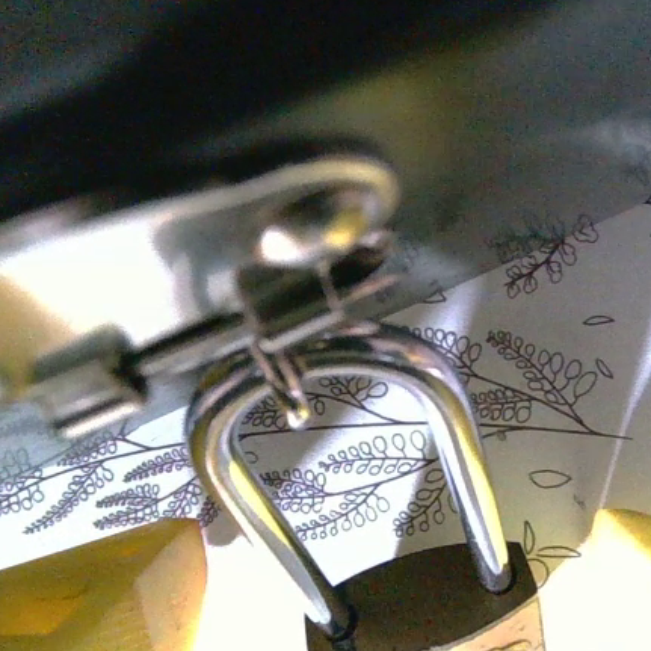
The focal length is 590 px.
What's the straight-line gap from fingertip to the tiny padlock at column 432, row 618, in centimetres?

1.5 cm

